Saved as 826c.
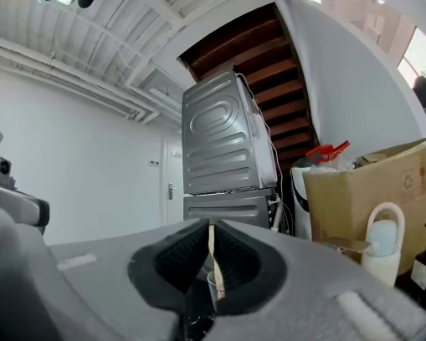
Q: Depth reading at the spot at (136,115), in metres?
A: 1.90 m
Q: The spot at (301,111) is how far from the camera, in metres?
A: 1.49 m
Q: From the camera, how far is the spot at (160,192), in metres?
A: 2.27 m
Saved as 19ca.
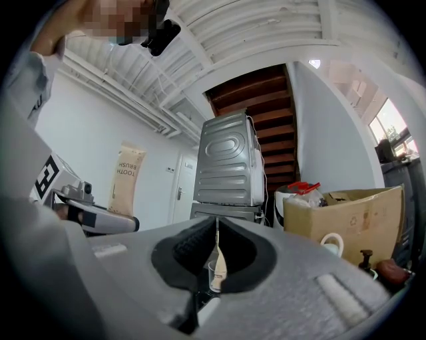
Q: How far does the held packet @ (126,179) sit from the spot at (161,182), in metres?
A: 2.24 m
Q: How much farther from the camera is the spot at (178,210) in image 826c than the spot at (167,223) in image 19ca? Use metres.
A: 0.53 m
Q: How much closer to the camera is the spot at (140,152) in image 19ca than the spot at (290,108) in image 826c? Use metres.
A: 1.35 m
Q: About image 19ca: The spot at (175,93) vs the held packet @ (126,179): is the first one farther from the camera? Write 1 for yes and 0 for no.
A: 1
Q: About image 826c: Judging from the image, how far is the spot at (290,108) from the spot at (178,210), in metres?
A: 2.66 m
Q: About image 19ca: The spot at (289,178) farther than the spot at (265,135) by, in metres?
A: 0.42 m
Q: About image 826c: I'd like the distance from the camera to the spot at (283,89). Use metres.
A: 1.32 m
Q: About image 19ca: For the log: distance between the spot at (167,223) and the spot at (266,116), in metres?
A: 2.92 m
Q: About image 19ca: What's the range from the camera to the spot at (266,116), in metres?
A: 1.44 m
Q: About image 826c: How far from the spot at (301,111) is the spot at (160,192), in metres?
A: 2.70 m
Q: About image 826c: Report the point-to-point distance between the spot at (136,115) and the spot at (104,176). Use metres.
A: 1.18 m
